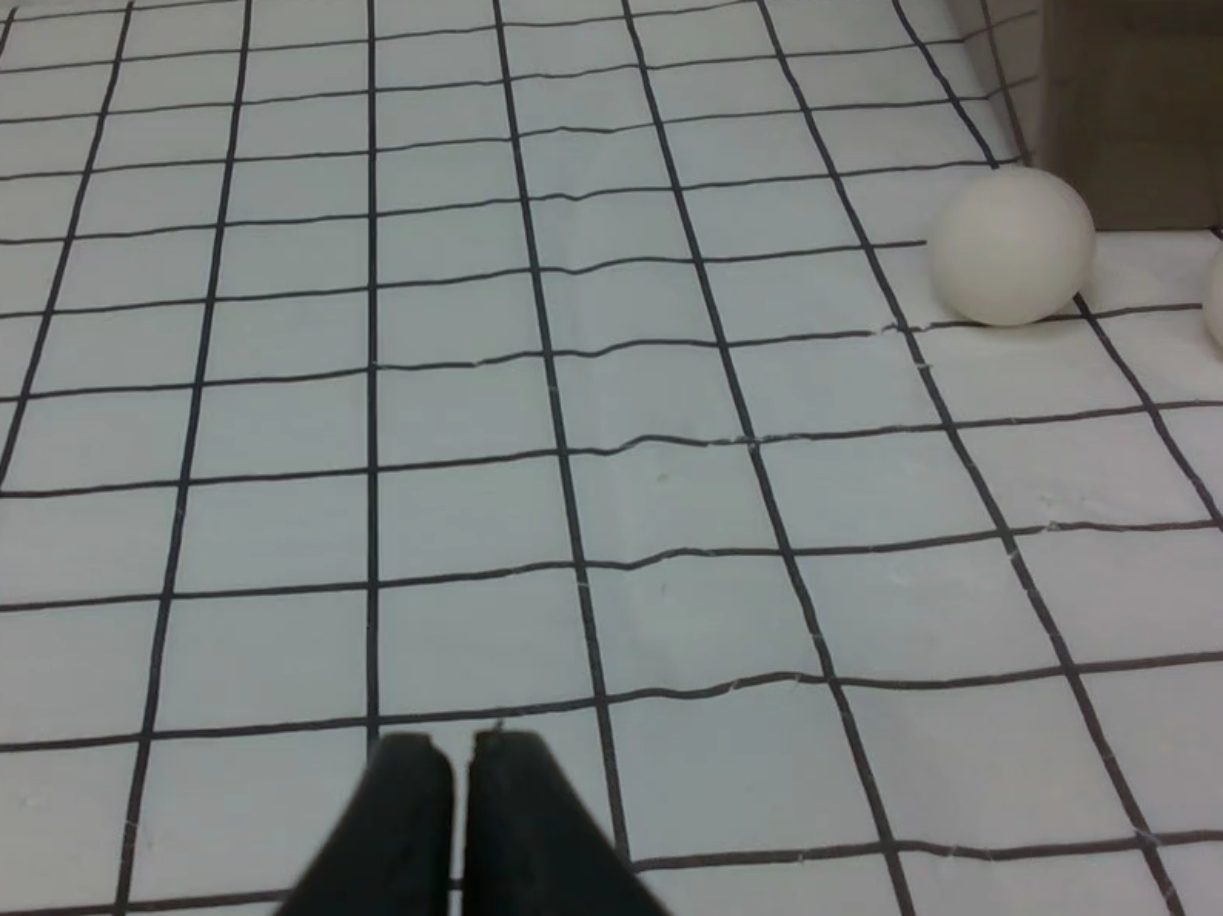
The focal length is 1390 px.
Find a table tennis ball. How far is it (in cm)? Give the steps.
Position in the image: (1014, 222)
Edge pixels: (1011, 168), (1011, 324)
Size in the image = 324 - 168 = 156 px
Physical size ≈ 4.1 cm
Depth = focal length × physical size / size in the image = 1390 × 4.1 / 156 = 36.5 cm
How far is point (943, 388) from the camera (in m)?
0.356
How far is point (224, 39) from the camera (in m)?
0.535
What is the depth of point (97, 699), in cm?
30.1
